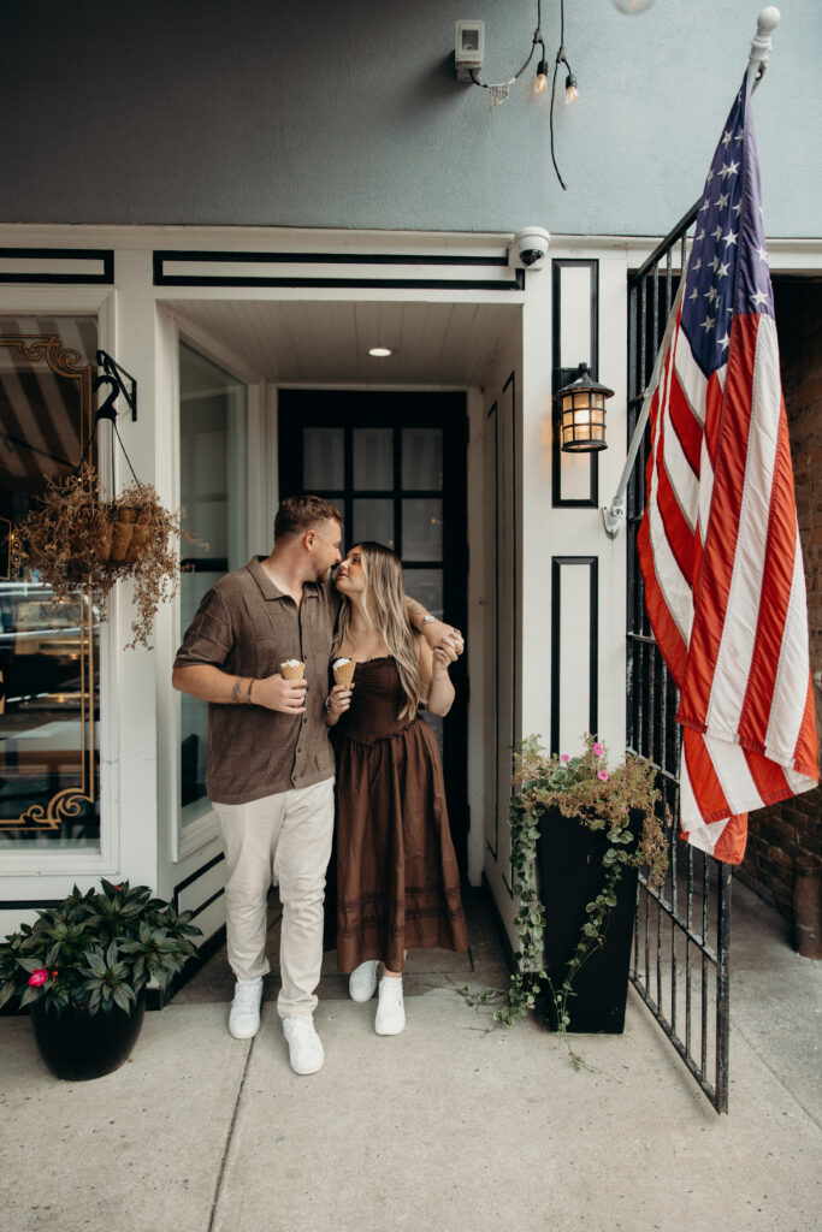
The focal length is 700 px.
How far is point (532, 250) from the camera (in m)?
2.928
